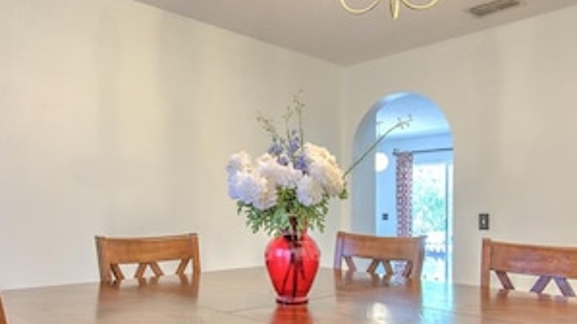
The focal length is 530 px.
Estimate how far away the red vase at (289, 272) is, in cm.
155.5
